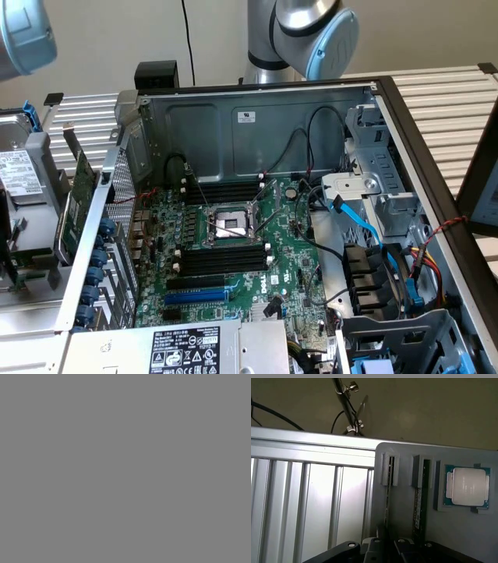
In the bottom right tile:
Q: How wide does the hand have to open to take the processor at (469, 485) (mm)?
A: ~52 millimetres
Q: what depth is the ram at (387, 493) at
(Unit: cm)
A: ~17.3 centimetres
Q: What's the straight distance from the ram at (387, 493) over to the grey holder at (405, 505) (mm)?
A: ~27 millimetres
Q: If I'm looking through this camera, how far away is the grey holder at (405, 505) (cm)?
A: ~17.8 centimetres
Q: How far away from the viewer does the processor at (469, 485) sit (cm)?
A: ~16.8 centimetres
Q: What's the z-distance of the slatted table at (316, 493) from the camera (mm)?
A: ~183 millimetres
